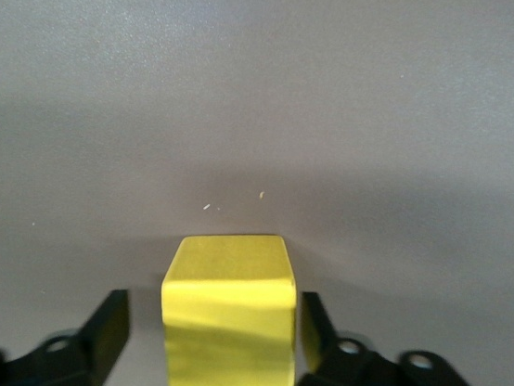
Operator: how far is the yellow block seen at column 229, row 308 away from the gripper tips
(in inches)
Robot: approx 1.6 inches
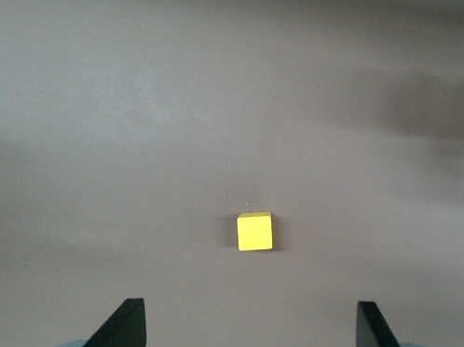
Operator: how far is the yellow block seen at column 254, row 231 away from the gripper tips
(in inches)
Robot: approx 14.3 inches
